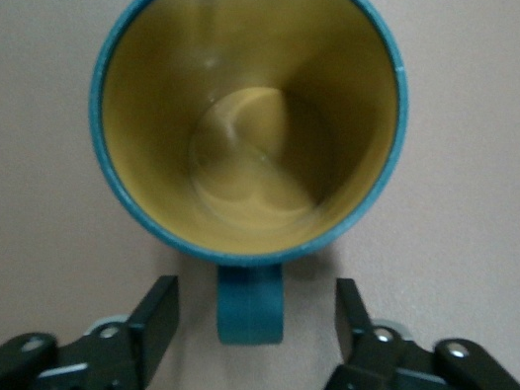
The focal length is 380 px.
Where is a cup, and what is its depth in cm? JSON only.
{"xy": [248, 107], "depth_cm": 19.4}
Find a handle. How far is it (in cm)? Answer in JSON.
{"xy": [250, 317], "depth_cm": 10.3}
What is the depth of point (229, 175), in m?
0.189
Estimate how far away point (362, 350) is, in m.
0.105
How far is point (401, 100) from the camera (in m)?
0.099
